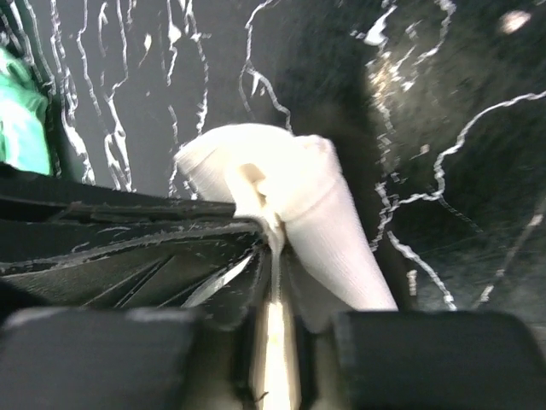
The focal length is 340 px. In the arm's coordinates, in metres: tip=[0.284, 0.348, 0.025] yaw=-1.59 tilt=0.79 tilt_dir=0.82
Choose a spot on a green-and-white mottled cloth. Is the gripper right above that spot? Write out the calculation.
Green-and-white mottled cloth: pixel (23, 147)
Going straight down, the gripper lands at: (289, 241)
Offset right in the image ≈ -0.251 m
Offset up in the image ≈ 0.021 m
Image right, in the arm's axes = (cos(yaw), sin(yaw)) = (cos(-1.59), sin(-1.59)) = (-0.019, -1.000)
Image up, in the arm's axes = (-sin(yaw), cos(yaw)) = (1.000, -0.019)
Move = offset right * image right + offset up * image up = -0.251 * (-0.019, -1.000) + 0.021 * (1.000, -0.019) = (0.026, 0.251) m
Goal = tip + move = (0.284, 0.348) + (0.026, 0.251) = (0.310, 0.599) m
Length of the move = sqrt(0.026^2 + 0.251^2) = 0.252 m
Lined up (within 0.02 m)? 0.252 >= 0.02, so no
